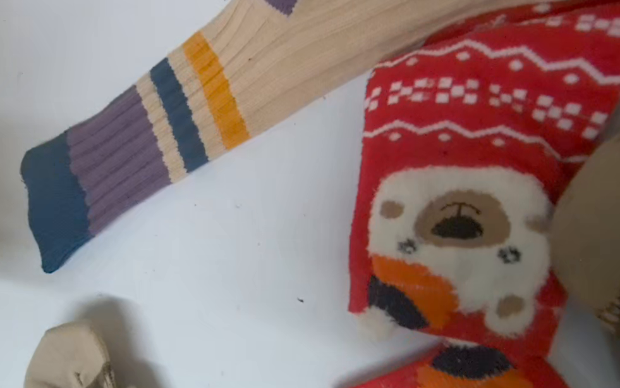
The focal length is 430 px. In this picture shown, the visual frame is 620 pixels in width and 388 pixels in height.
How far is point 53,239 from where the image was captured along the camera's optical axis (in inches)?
8.53

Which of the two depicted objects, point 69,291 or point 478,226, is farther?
point 69,291

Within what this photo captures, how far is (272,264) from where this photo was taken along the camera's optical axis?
195 millimetres

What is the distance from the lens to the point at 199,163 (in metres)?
0.211

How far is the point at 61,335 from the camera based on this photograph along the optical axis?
20.2 centimetres

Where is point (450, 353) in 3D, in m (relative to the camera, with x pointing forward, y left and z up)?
(0.171, -0.050, -0.056)

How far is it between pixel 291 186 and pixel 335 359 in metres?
0.073

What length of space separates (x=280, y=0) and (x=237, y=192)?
0.288ft

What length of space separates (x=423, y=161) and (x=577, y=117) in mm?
50

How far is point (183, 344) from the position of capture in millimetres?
193

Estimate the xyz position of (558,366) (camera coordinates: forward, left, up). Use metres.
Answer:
(0.169, -0.083, -0.057)

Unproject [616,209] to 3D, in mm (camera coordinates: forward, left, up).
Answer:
(170, -95, -7)

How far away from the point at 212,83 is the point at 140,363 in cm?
13.8

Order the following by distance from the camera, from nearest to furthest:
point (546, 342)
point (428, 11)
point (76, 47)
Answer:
1. point (546, 342)
2. point (428, 11)
3. point (76, 47)

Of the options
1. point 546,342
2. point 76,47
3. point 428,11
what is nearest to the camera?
point 546,342

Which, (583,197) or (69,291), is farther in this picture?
(69,291)

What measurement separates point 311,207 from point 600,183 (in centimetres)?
9.7

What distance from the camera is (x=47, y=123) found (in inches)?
9.38

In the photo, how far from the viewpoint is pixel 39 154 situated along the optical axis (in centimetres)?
23.2

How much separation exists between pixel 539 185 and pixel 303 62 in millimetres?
105

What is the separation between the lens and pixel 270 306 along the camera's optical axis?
0.190 m

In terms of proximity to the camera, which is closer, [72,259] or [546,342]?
[546,342]

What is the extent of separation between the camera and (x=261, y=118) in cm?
21.0
